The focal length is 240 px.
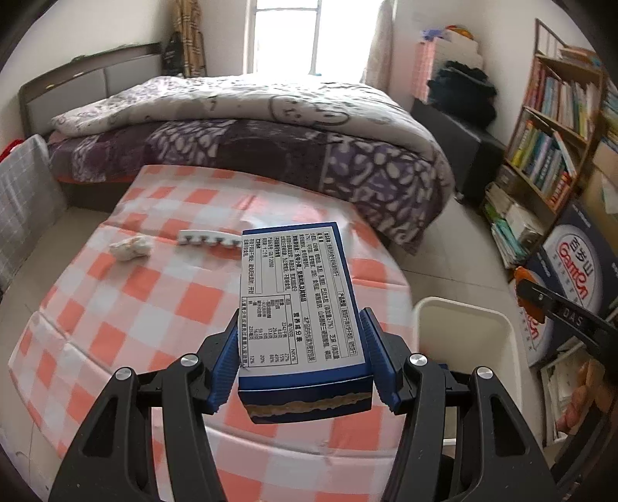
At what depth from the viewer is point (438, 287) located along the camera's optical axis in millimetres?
692

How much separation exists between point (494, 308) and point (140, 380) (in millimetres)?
953

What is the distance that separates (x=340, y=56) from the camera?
176.5 cm

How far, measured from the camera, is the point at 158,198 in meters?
0.443

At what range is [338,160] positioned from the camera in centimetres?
50.1

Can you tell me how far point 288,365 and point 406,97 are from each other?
2.618 m

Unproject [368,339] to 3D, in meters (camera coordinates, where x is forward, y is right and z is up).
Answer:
(0.097, 0.028, -0.036)

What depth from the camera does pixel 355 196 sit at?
1.727 ft

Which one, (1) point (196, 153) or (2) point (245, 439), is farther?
(1) point (196, 153)

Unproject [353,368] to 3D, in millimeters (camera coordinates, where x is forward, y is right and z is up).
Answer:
(89, 20, -47)

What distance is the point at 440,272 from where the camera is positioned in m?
0.735

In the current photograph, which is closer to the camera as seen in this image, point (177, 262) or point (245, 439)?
point (245, 439)

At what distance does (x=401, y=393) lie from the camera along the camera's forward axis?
6.2 cm

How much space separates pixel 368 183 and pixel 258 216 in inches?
10.12

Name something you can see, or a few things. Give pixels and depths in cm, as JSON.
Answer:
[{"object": "desk", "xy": [128, 309], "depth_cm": 27.5}, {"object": "box", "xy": [299, 304], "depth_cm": 11.1}]

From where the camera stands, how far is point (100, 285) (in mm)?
290

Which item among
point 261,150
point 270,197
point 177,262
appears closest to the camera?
point 177,262
